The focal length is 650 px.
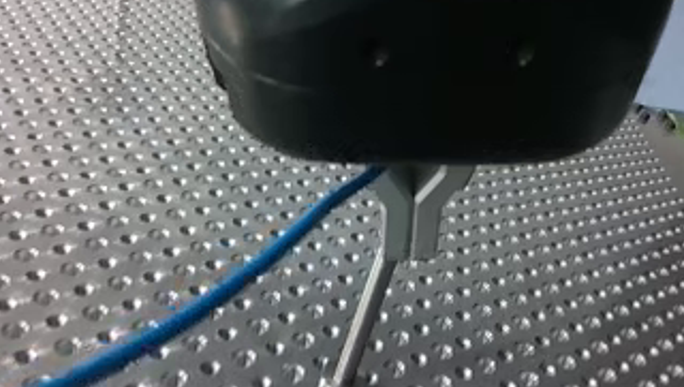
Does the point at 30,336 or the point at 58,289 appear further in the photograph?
the point at 58,289

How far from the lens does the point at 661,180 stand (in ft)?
1.796

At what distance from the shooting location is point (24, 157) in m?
0.336

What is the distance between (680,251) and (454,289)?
0.205 metres

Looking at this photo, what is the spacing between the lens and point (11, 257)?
0.889ft

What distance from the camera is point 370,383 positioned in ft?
0.850

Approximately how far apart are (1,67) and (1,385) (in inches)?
10.39

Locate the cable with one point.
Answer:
(180, 313)

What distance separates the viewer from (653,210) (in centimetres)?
48.4

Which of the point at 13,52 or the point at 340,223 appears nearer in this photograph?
the point at 340,223

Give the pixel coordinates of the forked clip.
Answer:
[417, 208]

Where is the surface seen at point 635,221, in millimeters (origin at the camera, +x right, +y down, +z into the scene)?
(211, 20, 461)

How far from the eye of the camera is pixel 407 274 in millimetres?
330

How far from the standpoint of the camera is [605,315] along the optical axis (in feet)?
1.140

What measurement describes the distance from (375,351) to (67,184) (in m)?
0.172

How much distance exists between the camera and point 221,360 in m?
0.250

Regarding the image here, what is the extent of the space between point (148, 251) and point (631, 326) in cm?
25.0

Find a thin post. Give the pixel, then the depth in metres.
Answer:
(360, 336), 0.235 metres

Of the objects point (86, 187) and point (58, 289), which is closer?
point (58, 289)

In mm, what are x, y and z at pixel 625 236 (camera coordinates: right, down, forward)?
(192, 29, 435)
